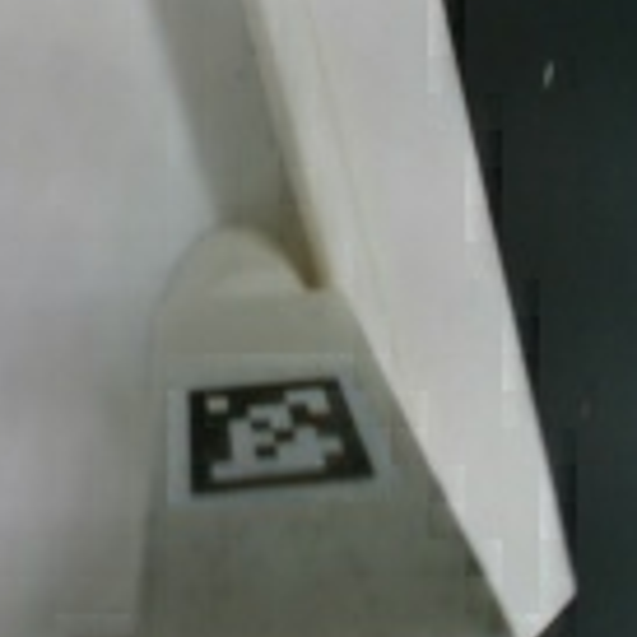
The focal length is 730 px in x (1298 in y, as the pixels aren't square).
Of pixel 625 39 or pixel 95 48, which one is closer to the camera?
pixel 95 48

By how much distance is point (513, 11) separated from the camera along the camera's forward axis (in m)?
0.15

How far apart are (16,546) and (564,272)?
0.390ft

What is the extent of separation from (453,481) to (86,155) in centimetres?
7.5

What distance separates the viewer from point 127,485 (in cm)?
14.5

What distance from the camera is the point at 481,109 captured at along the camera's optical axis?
15.5 centimetres

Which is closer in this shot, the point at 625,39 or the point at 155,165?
the point at 155,165

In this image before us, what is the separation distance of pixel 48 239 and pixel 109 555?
0.04 metres

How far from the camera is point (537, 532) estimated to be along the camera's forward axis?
135 mm

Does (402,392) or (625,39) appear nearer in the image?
(402,392)

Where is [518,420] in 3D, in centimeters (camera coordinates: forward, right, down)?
(13.2, 3.4, 1.0)

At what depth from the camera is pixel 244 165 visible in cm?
14.3

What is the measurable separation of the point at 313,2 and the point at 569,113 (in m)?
0.07

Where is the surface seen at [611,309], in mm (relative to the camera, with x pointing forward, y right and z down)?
(168, 63, -1)

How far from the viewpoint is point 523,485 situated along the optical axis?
0.13 metres

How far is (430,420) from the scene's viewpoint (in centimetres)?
12.8

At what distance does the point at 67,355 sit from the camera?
0.458ft

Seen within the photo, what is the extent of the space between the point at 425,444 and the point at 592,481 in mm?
61

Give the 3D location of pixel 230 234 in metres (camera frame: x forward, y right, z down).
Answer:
(0.142, -0.017, -0.009)

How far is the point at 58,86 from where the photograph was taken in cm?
13.3

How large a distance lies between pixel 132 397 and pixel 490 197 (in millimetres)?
78
